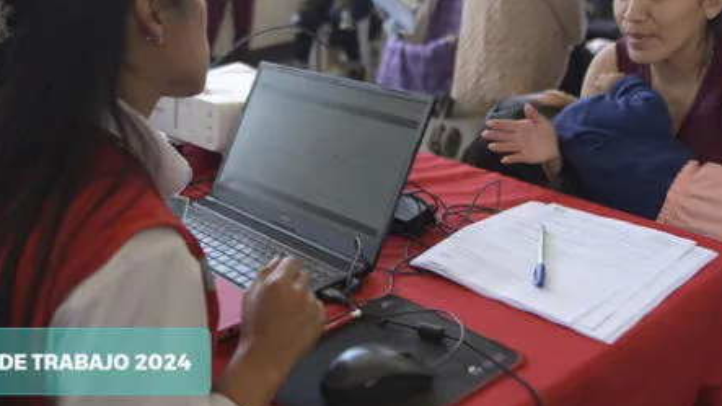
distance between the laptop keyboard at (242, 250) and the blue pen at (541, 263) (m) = 0.41
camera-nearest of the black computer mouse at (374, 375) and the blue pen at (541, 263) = black computer mouse
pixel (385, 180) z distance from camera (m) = 1.54
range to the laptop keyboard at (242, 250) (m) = 1.59
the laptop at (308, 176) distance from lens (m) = 1.63
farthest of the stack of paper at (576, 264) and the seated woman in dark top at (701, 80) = seated woman in dark top
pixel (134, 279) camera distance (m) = 1.09
